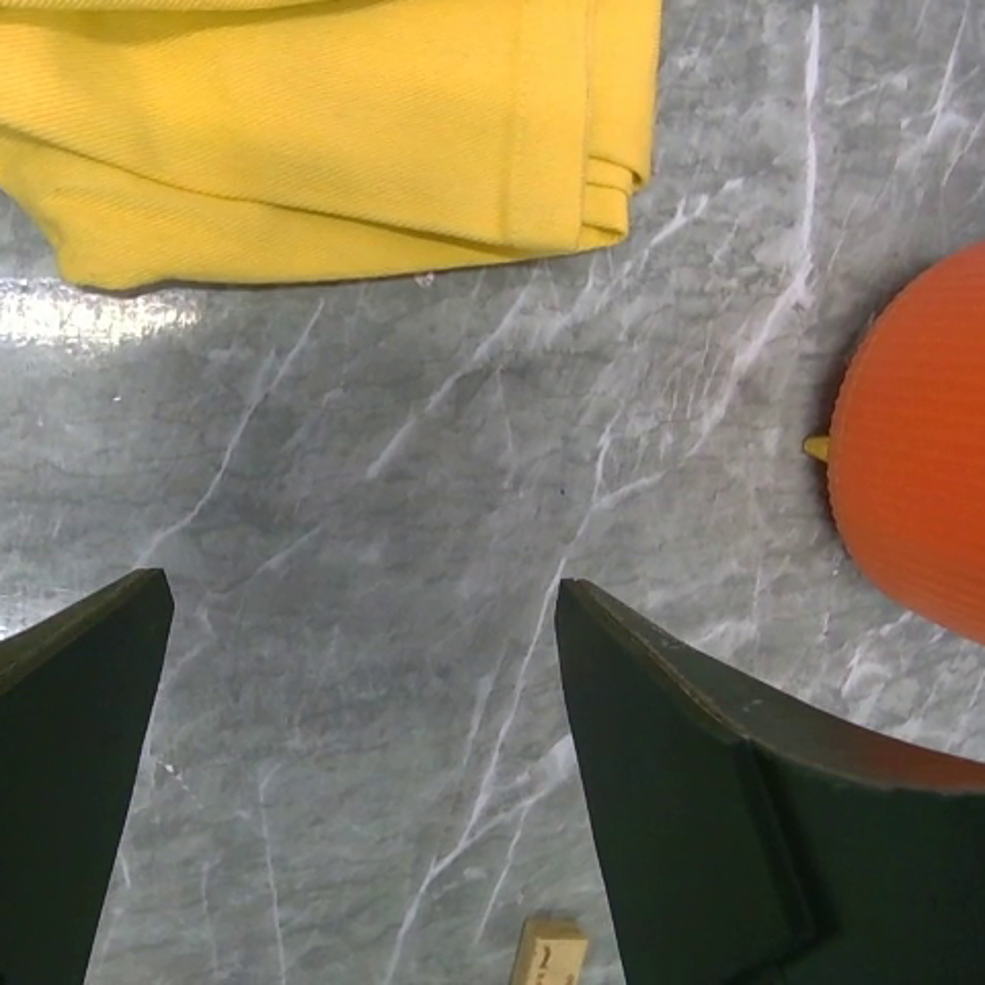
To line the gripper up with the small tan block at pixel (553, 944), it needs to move 2.6in right.
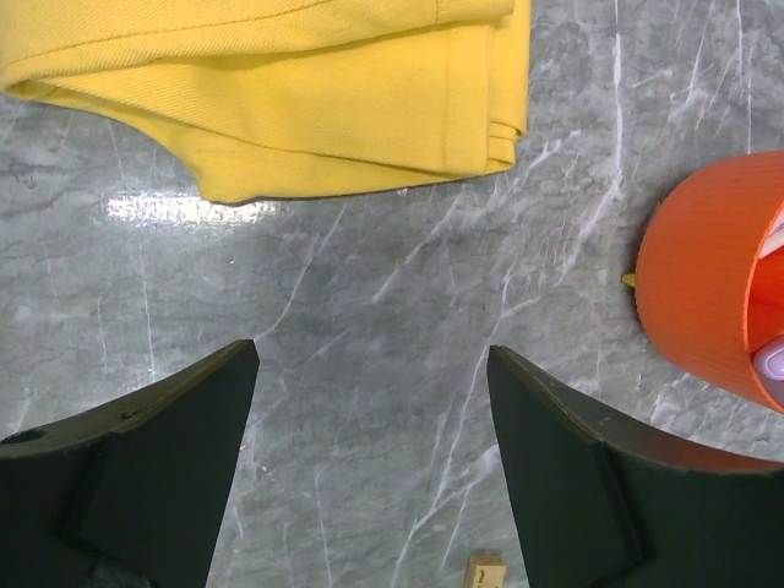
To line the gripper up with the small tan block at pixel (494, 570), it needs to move 2.9in right.
